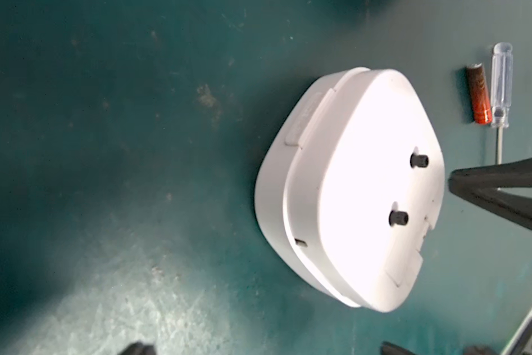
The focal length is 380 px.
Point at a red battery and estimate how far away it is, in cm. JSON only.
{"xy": [477, 77], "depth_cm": 31.0}
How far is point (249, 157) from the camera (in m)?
0.154
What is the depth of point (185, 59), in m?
0.133
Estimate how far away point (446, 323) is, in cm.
30.0
